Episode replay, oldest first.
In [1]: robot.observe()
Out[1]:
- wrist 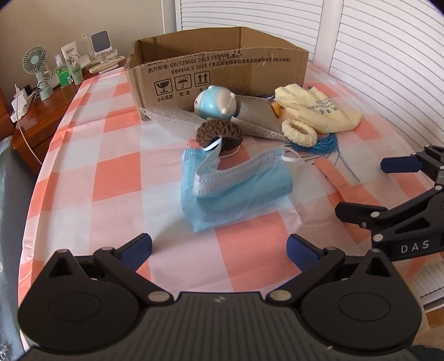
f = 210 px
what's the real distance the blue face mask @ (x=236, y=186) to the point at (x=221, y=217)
approximately 2.5 cm
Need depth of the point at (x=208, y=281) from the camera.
approximately 13.2 cm
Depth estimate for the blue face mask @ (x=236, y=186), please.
approximately 13.9 cm
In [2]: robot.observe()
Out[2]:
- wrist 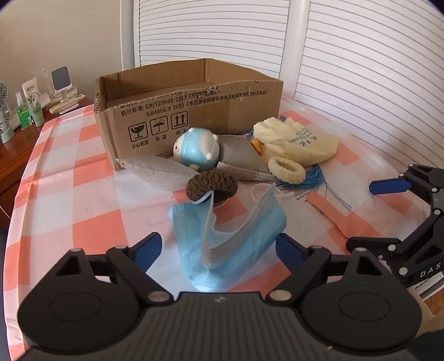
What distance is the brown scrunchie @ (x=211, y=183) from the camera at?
approximately 15.5 cm
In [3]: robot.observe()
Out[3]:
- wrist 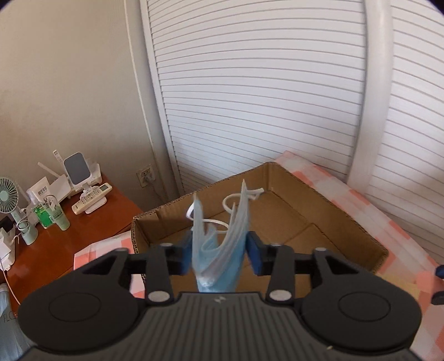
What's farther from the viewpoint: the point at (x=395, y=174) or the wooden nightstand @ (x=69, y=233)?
the wooden nightstand @ (x=69, y=233)
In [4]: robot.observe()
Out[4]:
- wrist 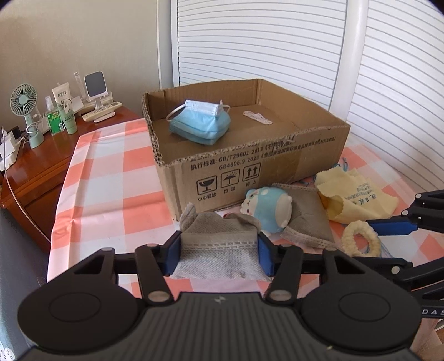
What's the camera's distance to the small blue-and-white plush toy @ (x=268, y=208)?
approximately 18.0 cm
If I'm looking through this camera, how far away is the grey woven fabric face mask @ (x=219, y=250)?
approximately 12.3 cm
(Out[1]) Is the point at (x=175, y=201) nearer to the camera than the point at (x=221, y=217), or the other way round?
the point at (x=221, y=217)
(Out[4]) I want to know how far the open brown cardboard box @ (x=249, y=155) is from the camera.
approximately 18.9 cm
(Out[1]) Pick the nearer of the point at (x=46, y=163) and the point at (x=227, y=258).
the point at (x=227, y=258)
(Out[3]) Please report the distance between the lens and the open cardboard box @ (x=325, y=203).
approximately 25.3 cm
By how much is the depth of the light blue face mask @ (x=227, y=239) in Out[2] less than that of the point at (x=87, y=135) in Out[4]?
25.0 cm
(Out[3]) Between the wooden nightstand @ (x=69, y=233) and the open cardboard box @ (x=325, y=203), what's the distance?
approximately 56.9 cm
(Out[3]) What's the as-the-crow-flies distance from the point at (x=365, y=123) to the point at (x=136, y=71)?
approximately 77.5 cm
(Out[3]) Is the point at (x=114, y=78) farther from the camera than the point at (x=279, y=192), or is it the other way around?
the point at (x=114, y=78)
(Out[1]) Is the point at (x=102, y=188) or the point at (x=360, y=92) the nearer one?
the point at (x=102, y=188)
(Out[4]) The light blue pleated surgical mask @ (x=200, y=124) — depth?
approximately 27.4 cm
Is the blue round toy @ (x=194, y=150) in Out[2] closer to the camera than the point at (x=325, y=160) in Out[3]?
yes
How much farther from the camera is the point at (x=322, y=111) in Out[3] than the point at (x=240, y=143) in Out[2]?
14.1 cm
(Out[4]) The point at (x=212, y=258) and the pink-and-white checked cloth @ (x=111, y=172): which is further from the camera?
the pink-and-white checked cloth @ (x=111, y=172)
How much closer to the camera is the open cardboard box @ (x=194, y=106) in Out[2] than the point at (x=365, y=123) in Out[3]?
8.4 cm
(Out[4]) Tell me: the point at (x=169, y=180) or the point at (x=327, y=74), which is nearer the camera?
the point at (x=169, y=180)
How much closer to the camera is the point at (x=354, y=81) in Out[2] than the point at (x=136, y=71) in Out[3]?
32.6 cm
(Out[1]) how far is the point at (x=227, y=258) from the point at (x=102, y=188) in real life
approximately 13.8 cm
